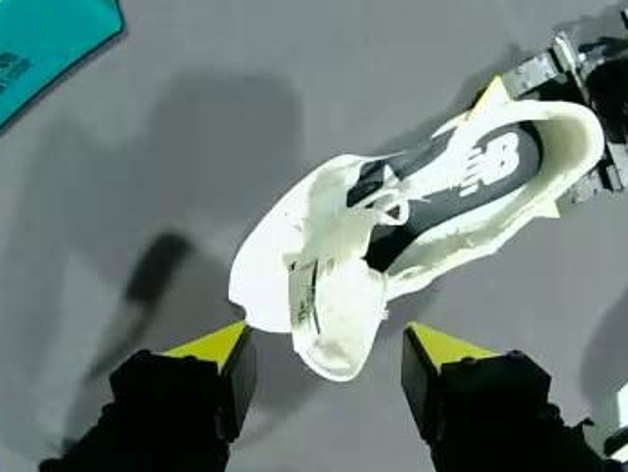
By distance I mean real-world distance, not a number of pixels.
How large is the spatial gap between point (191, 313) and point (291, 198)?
0.483 ft

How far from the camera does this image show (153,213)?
322 mm

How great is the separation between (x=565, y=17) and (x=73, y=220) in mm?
528

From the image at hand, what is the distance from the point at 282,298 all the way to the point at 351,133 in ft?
0.466

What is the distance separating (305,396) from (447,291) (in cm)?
16.6

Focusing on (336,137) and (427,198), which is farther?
(336,137)

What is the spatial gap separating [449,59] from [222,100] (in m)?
0.198

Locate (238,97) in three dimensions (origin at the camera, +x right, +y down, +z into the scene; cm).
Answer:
(-6.4, -11.4, 30.2)

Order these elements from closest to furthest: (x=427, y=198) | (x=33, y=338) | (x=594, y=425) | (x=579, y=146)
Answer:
(x=579, y=146), (x=427, y=198), (x=33, y=338), (x=594, y=425)

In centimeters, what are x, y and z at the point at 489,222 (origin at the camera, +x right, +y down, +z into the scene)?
(12.7, -0.8, 26.1)

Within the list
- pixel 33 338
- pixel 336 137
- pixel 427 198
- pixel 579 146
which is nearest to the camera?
pixel 579 146

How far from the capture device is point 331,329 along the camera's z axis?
19.1 centimetres

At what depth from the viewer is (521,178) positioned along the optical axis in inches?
10.42

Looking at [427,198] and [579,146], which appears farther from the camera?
[427,198]

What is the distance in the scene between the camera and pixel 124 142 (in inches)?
12.26

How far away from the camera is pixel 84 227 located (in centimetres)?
32.7

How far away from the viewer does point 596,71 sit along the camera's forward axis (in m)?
0.207

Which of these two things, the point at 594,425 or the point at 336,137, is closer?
the point at 336,137

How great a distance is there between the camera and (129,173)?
1.037ft

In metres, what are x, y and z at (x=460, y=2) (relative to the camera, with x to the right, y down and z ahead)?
(0.128, -0.206, 0.278)

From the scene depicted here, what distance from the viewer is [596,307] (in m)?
0.327

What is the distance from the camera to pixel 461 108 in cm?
29.7

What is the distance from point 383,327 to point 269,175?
166 millimetres
